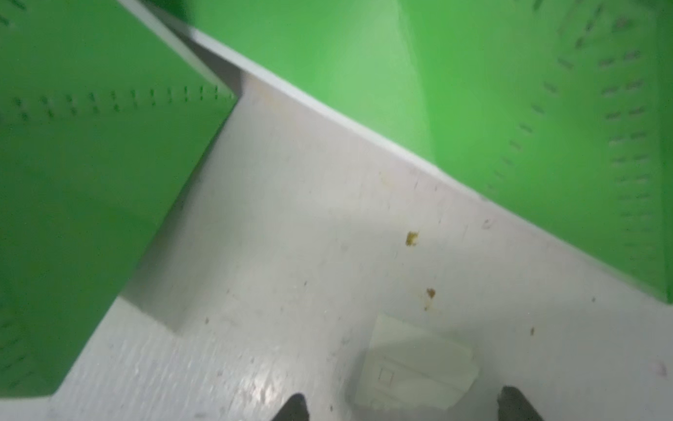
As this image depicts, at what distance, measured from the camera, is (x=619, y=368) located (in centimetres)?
8.1

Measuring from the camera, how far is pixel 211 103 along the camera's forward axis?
0.121 m

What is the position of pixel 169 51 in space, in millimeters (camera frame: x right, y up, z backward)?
(-47, 42, -102)

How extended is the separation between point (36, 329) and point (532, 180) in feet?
0.436

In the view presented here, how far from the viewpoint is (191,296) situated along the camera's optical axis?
13.2 cm

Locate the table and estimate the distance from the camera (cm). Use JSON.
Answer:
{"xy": [245, 273], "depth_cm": 12.5}

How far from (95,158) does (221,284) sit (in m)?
0.055

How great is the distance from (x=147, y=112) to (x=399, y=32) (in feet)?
0.250

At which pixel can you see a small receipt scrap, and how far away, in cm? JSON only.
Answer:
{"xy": [418, 368], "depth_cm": 10.0}

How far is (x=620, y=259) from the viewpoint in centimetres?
7.9

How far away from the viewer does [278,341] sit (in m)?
0.117

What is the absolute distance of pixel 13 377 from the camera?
0.094m

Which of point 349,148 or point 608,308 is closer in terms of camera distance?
point 608,308

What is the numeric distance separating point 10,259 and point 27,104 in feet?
0.110

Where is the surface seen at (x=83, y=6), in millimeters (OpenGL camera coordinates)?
(-55, 42, -82)

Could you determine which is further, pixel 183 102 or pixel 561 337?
pixel 183 102

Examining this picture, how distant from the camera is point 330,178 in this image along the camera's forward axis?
119 millimetres

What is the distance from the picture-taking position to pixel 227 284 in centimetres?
12.7
